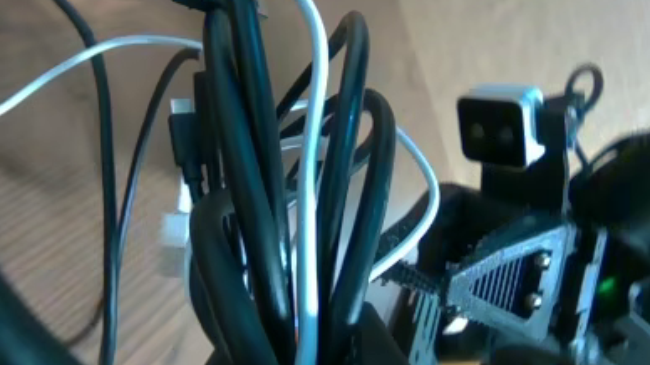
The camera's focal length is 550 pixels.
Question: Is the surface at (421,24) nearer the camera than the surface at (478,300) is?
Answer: no

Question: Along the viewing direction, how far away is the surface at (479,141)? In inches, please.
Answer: 12.2 inches

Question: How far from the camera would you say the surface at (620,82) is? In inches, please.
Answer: 33.5 inches

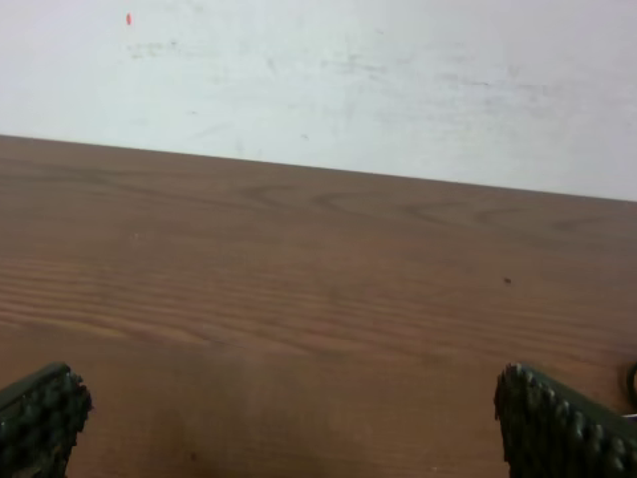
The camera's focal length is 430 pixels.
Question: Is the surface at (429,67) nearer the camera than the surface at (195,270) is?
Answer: no

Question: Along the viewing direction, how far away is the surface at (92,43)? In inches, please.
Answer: 20.4 inches

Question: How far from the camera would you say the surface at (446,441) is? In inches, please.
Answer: 11.0 inches

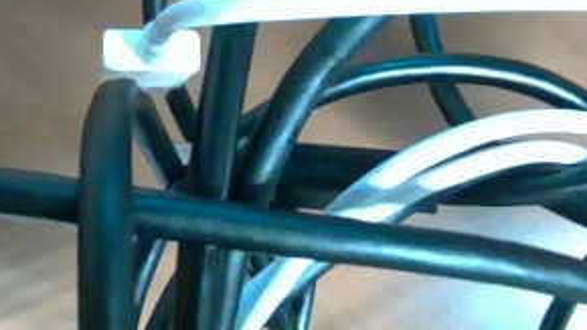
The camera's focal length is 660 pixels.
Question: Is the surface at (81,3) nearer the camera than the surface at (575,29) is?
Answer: yes

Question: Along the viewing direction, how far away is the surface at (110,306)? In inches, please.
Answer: 2.6 inches

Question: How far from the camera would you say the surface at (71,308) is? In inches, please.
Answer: 9.7 inches

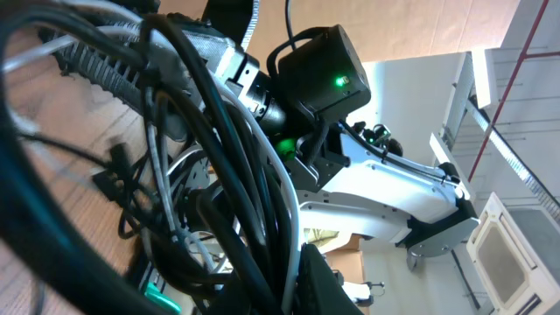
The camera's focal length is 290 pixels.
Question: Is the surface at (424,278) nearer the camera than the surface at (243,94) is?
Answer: no

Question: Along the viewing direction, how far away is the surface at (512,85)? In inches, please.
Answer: 113.9 inches

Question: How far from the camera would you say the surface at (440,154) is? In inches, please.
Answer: 146.4 inches

